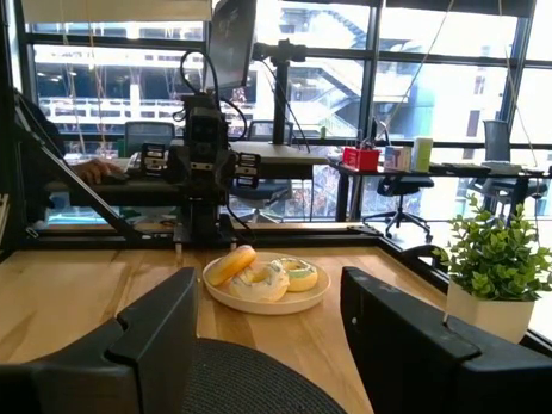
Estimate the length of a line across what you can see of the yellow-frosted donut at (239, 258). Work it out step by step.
Real span ≈ 8.1 cm
Edge pixels: (206, 281), (253, 250)
Span in pixels = √((253 - 206)² + (281 - 250)²) = 56 px
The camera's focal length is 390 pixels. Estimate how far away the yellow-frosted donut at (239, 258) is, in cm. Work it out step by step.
Distance from the camera = focal length · real span / span in pixels = 390 · 8.1 / 56 = 56.4 cm
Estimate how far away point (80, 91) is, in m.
3.29
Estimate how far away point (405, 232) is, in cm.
337.0
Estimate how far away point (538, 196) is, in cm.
291.3
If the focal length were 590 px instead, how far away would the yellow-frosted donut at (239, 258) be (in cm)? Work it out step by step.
Distance from the camera = focal length · real span / span in pixels = 590 · 8.1 / 56 = 85.3 cm
